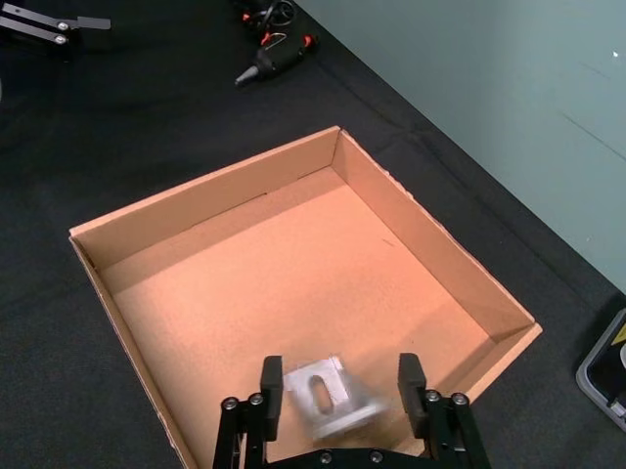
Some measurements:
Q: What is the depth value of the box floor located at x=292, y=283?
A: 0.262 metres.
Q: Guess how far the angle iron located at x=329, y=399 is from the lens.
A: 0.223 metres.
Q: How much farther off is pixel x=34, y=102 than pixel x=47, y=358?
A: 0.107 metres.
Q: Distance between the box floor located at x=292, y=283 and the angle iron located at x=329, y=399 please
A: 0.077 metres.
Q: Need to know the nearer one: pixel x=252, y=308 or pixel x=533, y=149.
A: Pixel x=252, y=308.
